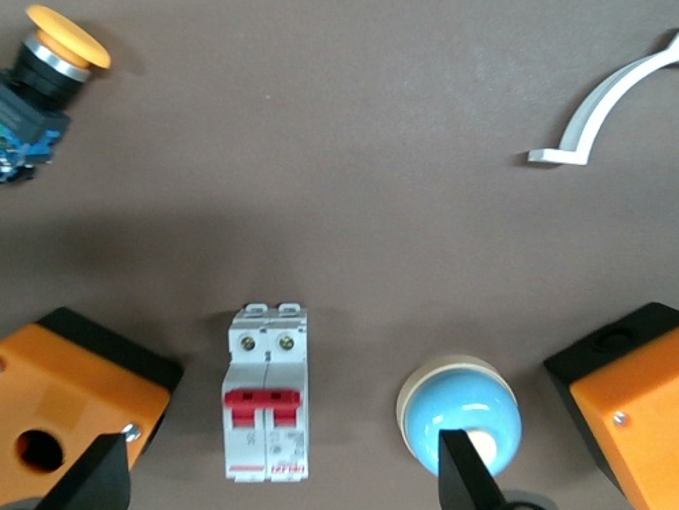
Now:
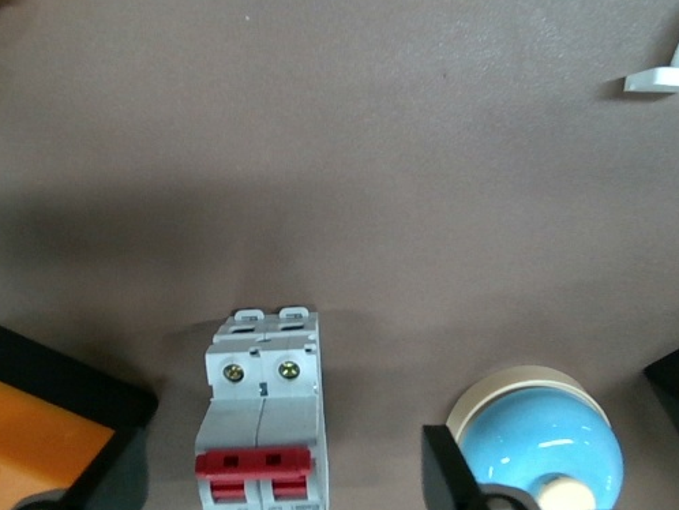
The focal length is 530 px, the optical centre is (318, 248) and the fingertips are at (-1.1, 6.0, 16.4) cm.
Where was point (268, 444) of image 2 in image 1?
[272, 387]
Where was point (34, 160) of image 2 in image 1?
[107, 187]
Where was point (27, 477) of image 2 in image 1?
[105, 407]
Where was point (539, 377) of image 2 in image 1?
[466, 361]
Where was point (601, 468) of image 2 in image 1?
[505, 427]
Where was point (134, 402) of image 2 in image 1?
[168, 370]
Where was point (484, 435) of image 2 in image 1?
[424, 401]
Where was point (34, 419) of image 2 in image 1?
[105, 371]
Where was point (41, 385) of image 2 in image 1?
[104, 350]
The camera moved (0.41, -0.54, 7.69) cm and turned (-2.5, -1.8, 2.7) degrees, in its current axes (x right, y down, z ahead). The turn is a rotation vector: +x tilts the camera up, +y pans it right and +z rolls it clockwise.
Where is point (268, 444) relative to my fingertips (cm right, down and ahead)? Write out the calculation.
Same point in image 1: (272, 387)
Lens distortion: small
Corrected for the turn = (272, 387) rotated by (2.5, 1.8, -2.7) degrees = (295, 364)
Parallax in y = 364 - 444 = -80 px
Pixels from centre = 364 - 248 = 116 px
Depth = (focal length · move down - pixels from centre · move ahead) / parallax = (530 · (-0.54) - 116 · 7.69) / (-80) = (-286.2 - 892.04) / (-80) = -1178.24 / (-80) = 14.7 cm
Right of the camera = (x - centre x) · depth / focal length = (268 - 318) · 14.7 / 530 = -1.4 cm
Down from the camera = (y - centre y) · depth / focal length = (444 - 248) · 14.7 / 530 = 5.4 cm
Offset = (right, down, depth) - fingertips = (-1.4, 5.4, 14.7) - (-1.1, 6.0, 16.4) = (-0.3, -0.6, -1.7) cm
Between the fingers? yes
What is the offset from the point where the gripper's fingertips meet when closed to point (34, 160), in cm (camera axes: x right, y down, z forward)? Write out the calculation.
Same point in image 1: (107, 187)
Lens distortion: small
Corrected for the turn = (107, 187) rotated by (2.5, 1.8, -2.7) degrees = (122, 174)
Parallax in x = 122 - 34 = 88 px
Pixels from centre = 122 - 318 = -196 px
Depth = (focal length · move right - pixels from centre · move ahead) / parallax = (530 · 0.41 - (-196) · 7.69) / 88 = (217.3 - (-1507.24)) / 88 = 1724.54 / 88 = 19.6 cm
Right of the camera = (x - centre x) · depth / focal length = (34 - 318) · 19.6 / 530 = -10.5 cm
Down from the camera = (y - centre y) · depth / focal length = (160 - 248) · 19.6 / 530 = -3.3 cm
Offset = (right, down, depth) - fingertips = (-10.5, -3.3, 19.6) - (-1.1, 6.0, 16.4) = (-9.4, -9.3, 3.2) cm
Between the fingers? no
